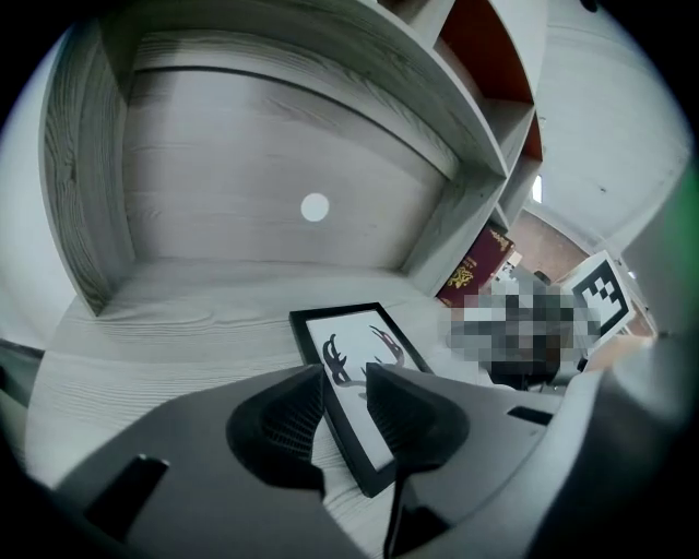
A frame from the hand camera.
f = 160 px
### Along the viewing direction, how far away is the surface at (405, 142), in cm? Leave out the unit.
23.8

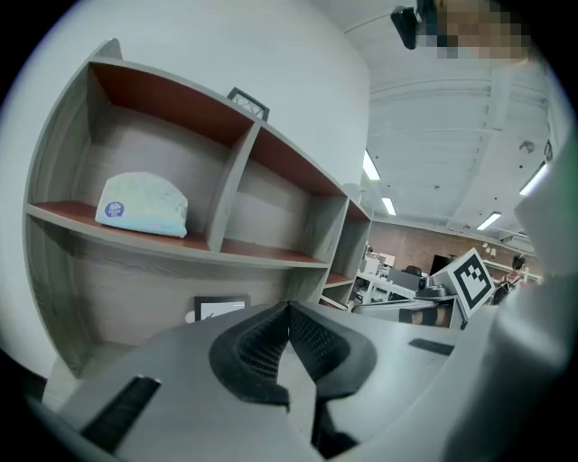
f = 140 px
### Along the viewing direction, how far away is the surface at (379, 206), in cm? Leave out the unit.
363.9

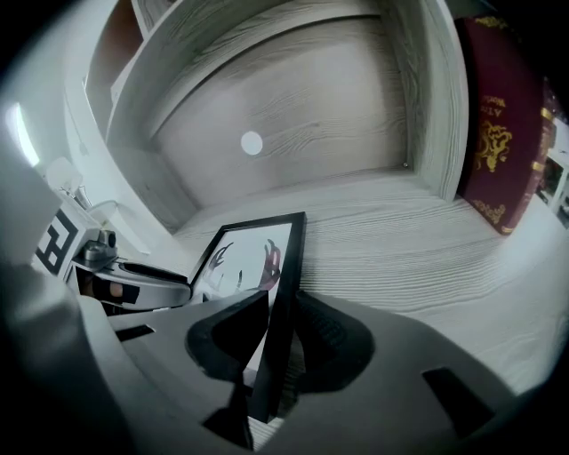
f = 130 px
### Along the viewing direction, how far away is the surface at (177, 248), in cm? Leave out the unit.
27.3

